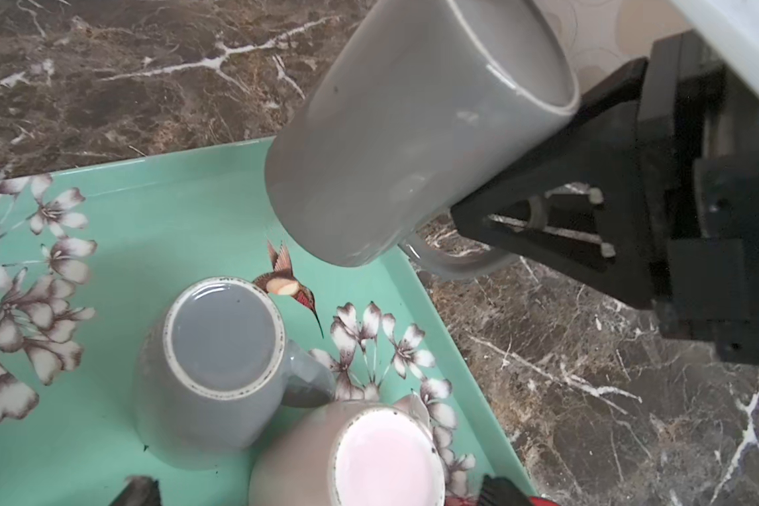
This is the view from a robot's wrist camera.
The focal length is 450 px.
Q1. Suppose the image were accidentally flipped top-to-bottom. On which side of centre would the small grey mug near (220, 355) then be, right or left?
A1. left

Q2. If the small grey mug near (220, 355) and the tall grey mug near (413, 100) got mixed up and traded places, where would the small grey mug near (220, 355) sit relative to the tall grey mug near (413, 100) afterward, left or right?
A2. right

